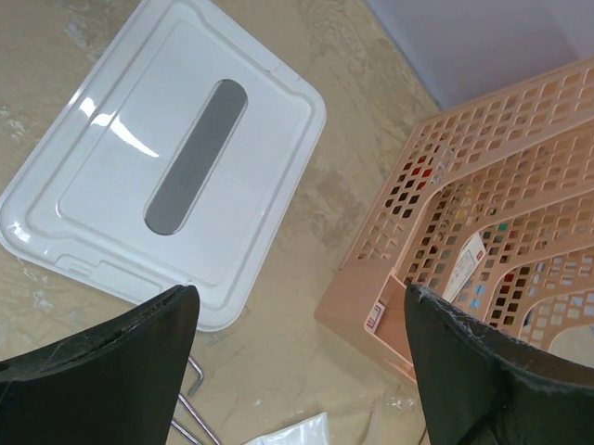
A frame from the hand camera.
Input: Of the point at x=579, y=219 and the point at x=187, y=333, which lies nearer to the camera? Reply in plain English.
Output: The point at x=187, y=333, by the look of it.
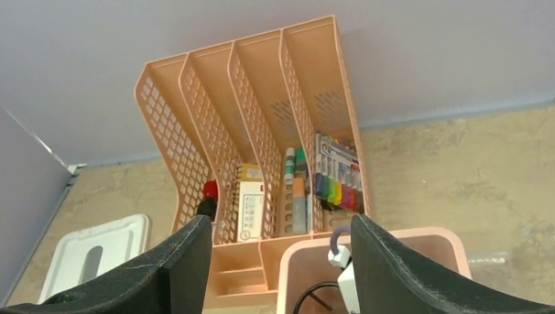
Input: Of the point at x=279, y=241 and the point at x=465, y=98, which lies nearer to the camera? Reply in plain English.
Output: The point at x=279, y=241, by the look of it.
